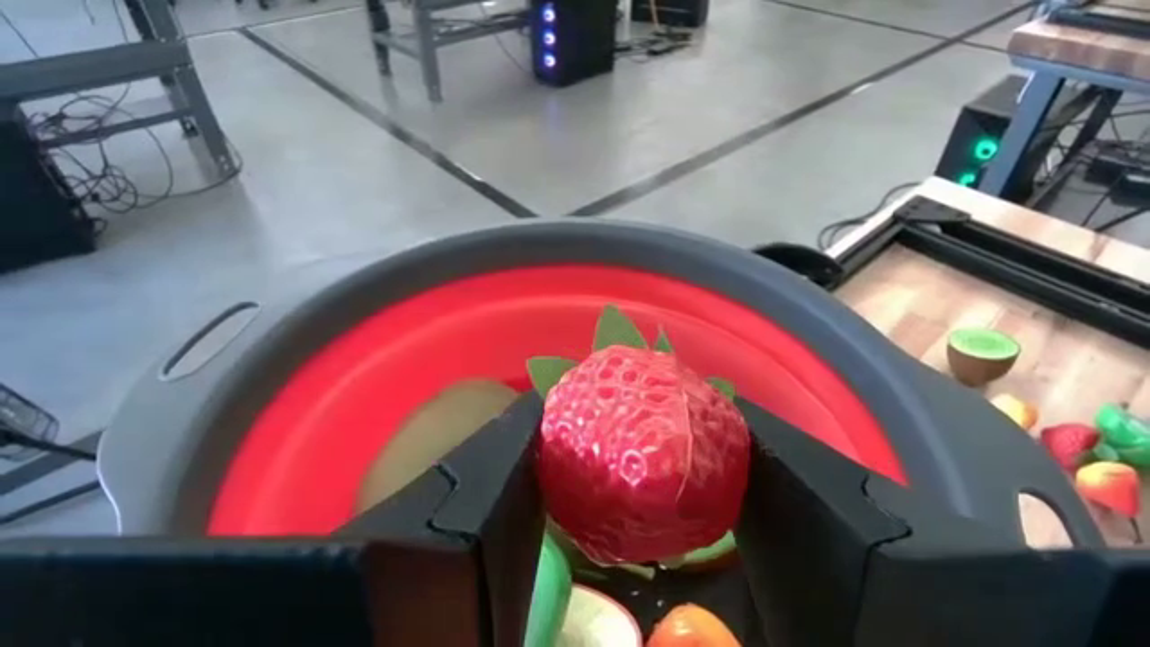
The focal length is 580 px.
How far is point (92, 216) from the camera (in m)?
2.247
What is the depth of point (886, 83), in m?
3.457
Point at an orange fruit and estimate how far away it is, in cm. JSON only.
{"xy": [692, 619], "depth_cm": 15.9}
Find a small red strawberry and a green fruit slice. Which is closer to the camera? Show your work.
Small red strawberry: at (1104, 478), depth ≈ 37.8 cm
Green fruit slice: at (989, 344), depth ≈ 46.1 cm
Depths: 37.8 < 46.1
Closer to the camera: small red strawberry
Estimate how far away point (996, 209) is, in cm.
66.5
